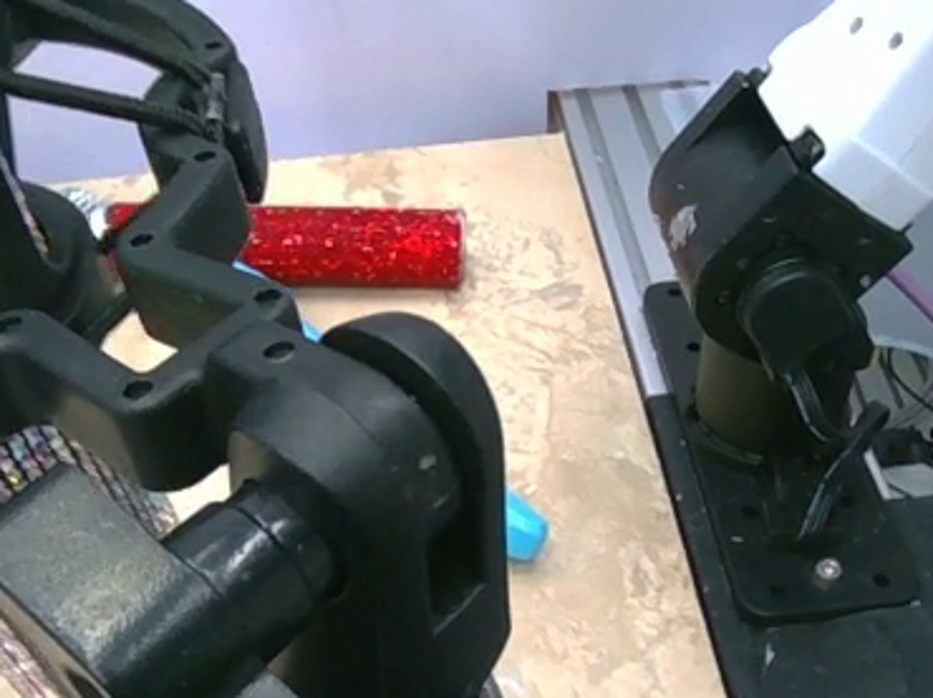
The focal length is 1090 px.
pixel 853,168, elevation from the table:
15.8 cm.
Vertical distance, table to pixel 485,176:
0.0 cm.
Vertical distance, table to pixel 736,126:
14.7 cm.
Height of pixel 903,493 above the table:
0.0 cm.
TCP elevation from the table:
22.8 cm.
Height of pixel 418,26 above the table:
5.8 cm.
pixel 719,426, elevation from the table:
2.4 cm.
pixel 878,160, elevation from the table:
16.0 cm.
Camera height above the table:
35.4 cm.
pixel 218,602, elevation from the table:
29.3 cm.
